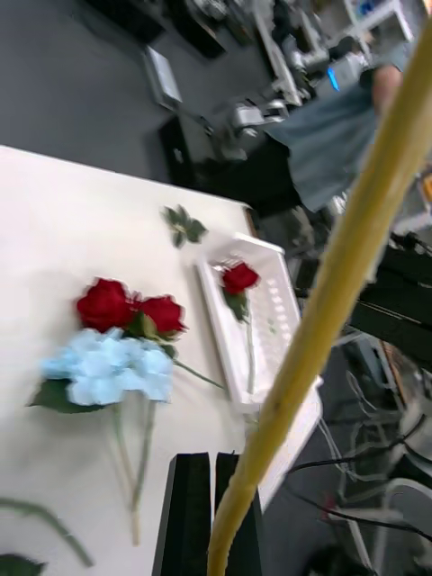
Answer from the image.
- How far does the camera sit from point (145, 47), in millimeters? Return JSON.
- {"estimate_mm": 2579}
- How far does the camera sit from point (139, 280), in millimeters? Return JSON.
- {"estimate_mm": 634}
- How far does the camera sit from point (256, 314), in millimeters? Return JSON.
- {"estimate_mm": 955}
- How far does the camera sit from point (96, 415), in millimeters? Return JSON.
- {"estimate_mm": 477}
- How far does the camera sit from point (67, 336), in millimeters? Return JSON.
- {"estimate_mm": 480}
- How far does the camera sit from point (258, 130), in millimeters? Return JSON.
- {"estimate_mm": 2102}
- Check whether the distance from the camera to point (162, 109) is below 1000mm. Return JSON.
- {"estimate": false}
